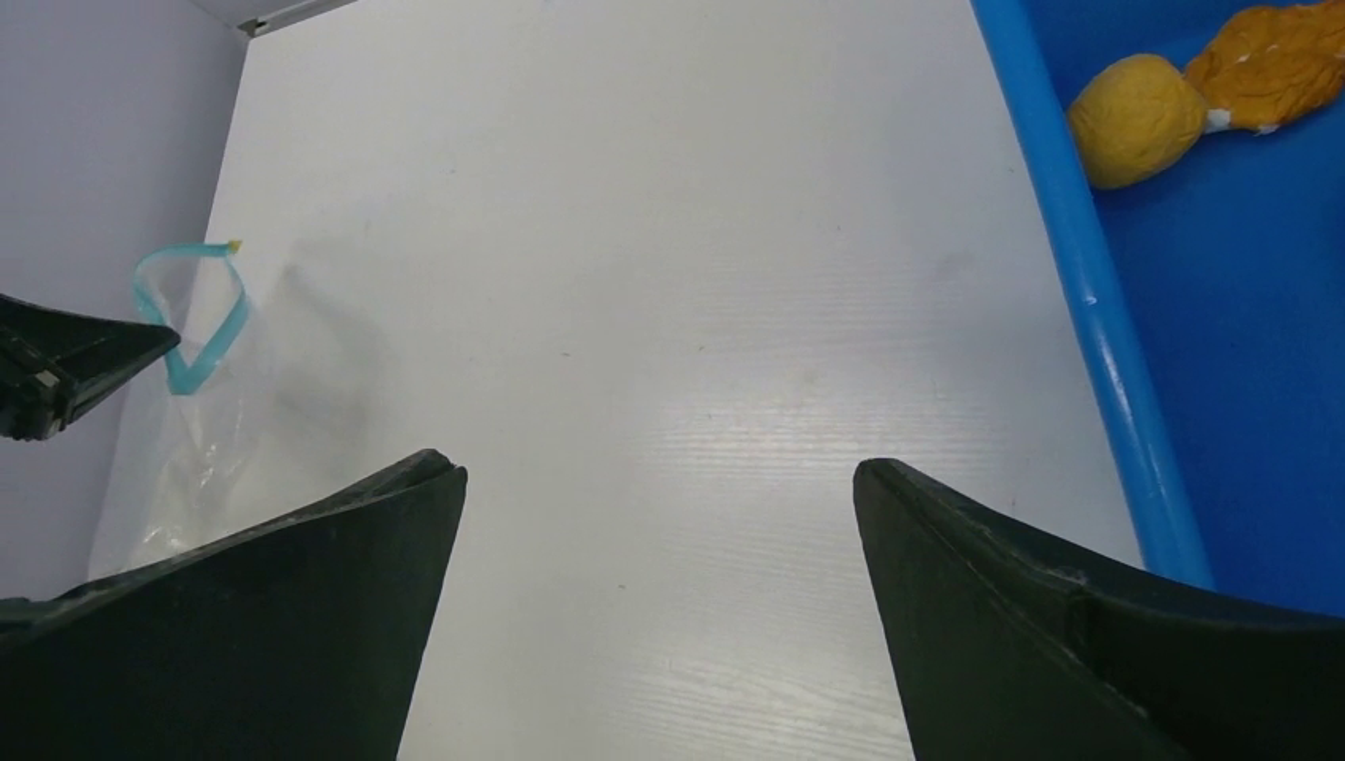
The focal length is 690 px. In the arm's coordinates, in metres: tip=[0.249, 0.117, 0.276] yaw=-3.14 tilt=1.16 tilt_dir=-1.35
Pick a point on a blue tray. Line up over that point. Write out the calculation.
Blue tray: pixel (1203, 252)
Where the gripper would land: (873, 510)
Offset right in the picture ≈ 0.170 m
Offset up in the picture ≈ 0.125 m
Picture right, in the arm's axes = (cos(yaw), sin(yaw)) = (cos(-3.14), sin(-3.14)) = (-1.000, -0.002)
Picture up, in the arm's axes = (-sin(yaw), cos(yaw)) = (0.002, -1.000)
Move = offset right * picture right + offset up * picture up = 0.170 * (-1.000, -0.002) + 0.125 * (0.002, -1.000) = (-0.170, -0.125) m
Goal = tip + move = (0.249, 0.117) + (-0.170, -0.125) = (0.079, -0.008) m
Distance to move = sqrt((-0.170)^2 + (-0.125)^2) = 0.211 m
Lined up already (within 0.02 m)? 0.211 >= 0.02, so no
